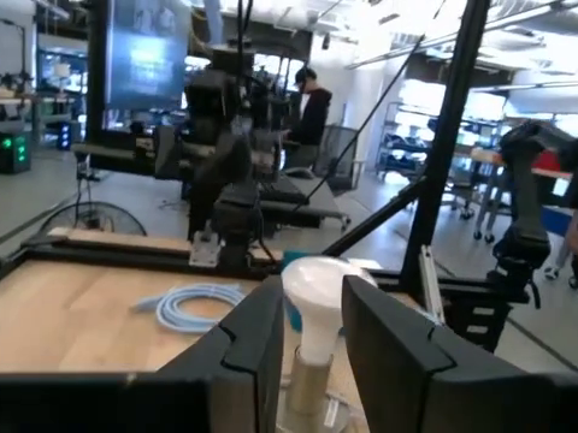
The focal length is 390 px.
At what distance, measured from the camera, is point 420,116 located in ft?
16.642

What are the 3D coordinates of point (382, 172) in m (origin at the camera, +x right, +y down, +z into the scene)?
(1.198, -0.566, 5.095)

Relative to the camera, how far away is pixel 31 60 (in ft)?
14.779

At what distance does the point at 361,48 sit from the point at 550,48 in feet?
7.676

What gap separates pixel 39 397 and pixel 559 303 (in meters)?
4.094

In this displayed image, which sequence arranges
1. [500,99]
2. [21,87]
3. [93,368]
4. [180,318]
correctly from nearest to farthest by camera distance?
[93,368] → [180,318] → [21,87] → [500,99]

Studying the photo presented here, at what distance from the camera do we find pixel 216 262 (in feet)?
2.389

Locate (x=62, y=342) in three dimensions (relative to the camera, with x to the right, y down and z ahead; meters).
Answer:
(-0.282, 0.156, 0.467)

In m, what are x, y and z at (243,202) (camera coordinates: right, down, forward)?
(-0.084, -0.025, 0.719)

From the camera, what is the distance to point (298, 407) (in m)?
0.422

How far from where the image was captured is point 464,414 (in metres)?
0.050

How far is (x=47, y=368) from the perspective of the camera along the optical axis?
1.377ft

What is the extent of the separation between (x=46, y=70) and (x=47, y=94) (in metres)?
0.337

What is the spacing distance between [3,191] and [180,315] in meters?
4.217

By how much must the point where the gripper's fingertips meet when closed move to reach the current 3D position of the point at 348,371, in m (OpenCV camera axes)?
(0.072, 0.184, 0.405)

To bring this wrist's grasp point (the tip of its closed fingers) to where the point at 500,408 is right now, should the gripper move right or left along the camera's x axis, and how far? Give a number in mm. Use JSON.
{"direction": "right", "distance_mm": 17}

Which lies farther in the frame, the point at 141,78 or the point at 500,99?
the point at 500,99

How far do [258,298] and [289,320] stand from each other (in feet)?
1.778

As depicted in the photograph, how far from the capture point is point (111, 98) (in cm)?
101.7

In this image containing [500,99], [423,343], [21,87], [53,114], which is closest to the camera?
[423,343]

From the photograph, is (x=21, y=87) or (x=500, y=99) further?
(x=500, y=99)

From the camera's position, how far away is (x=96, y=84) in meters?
0.999

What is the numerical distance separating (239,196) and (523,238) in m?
0.599

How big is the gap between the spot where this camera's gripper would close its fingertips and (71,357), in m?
0.450

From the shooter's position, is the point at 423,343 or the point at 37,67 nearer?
the point at 423,343

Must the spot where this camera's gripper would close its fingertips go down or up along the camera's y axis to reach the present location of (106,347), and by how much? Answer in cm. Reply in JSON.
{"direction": "down", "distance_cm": 14.3}

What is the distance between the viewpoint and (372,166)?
5.150 metres
